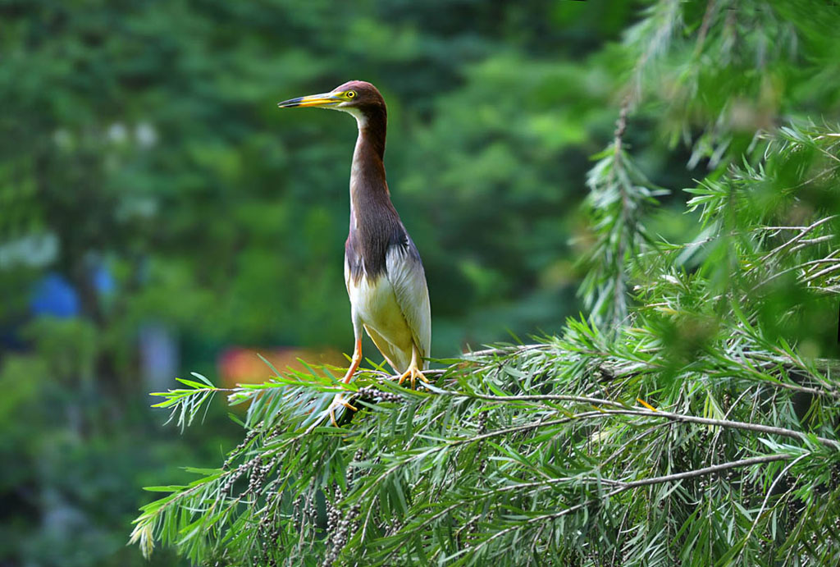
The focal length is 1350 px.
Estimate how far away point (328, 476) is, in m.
1.183
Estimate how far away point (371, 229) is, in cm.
154.2
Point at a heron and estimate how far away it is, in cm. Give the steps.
Location: (378, 247)
Opposite edges: (350, 80), (400, 383)
Span in the image = √((400 - 350)² + (383 - 80)²) = 307 px
Physical span ≈ 35.0 cm
Distance = focal length × physical span / span in the image = 1350 × 35.0 / 307 = 153.9 cm
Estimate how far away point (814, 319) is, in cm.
87.8
